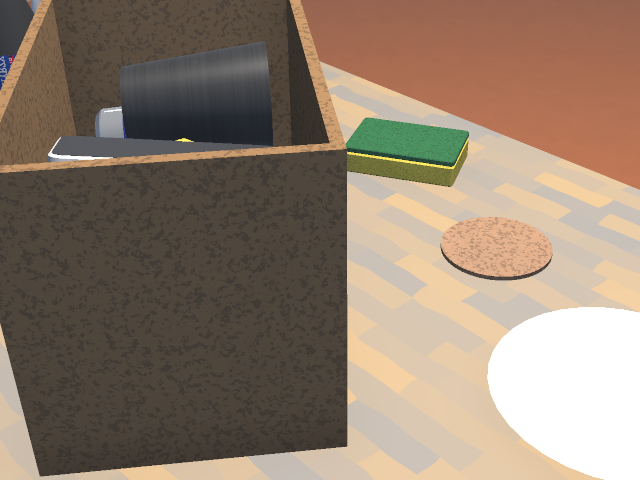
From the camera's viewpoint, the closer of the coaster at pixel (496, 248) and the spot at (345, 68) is the coaster at pixel (496, 248).
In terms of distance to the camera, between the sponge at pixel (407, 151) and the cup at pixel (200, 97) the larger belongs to the sponge.
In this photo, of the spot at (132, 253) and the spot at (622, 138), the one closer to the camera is the spot at (132, 253).
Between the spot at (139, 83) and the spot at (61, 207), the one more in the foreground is the spot at (61, 207).
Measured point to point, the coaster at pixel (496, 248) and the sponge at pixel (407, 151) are 15.7 cm apart.
